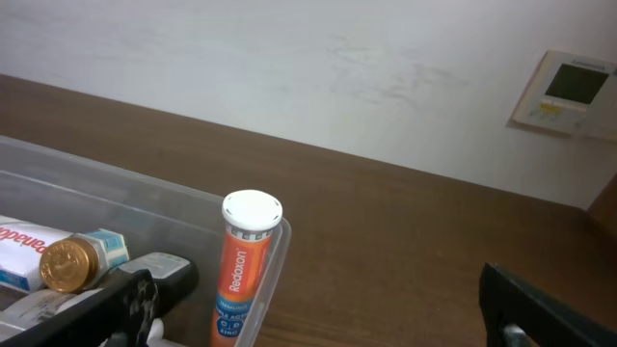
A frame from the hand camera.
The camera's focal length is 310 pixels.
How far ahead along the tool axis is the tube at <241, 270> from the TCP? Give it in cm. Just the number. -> 7.3
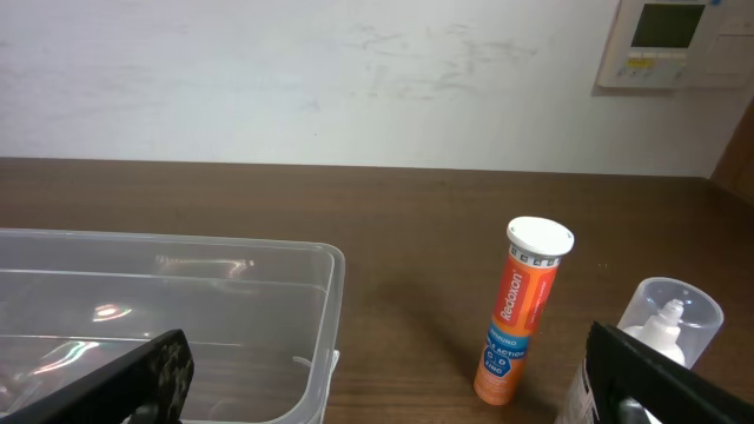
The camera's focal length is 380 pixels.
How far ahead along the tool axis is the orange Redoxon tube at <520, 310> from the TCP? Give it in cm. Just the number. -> 10.4
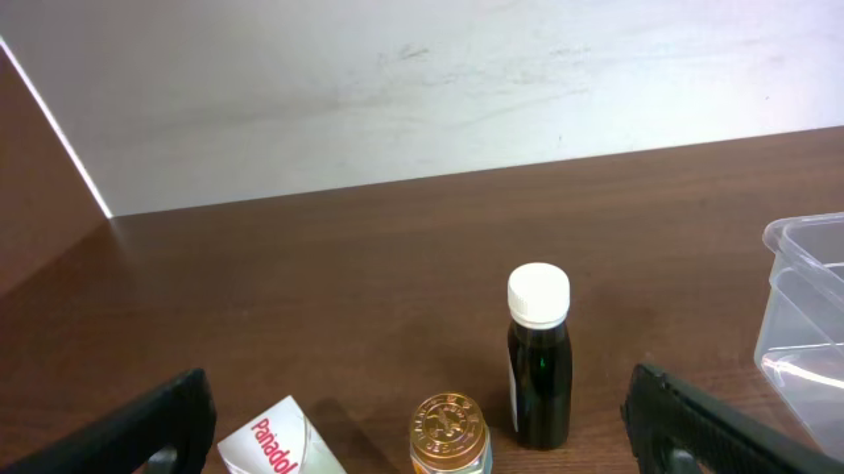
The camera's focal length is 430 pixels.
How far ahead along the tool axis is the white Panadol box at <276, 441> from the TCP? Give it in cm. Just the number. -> 10.0
